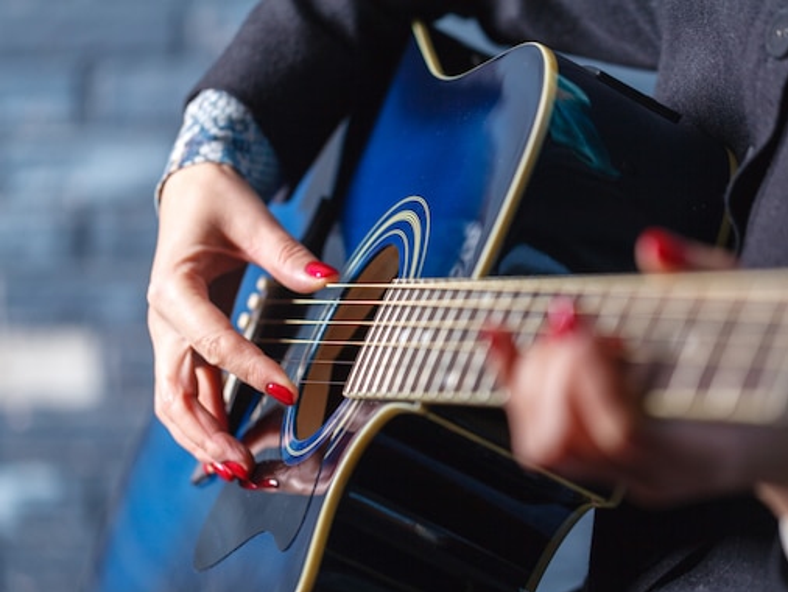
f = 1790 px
Q: How much jaw opening does the blue patterned cuff near (225, 142) require in mm? No need to be exact. Format: JSON
A: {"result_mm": 70}
Q: Of the guitar neck near (654, 334) and the blue patterned cuff near (225, 142), which one is farther from the camera? Format: JSON
A: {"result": "blue patterned cuff"}
Q: Next: overall length of the guitar sound hole near (343, 343). Use mm. No need to be exact. Format: JSON
A: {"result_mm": 97}
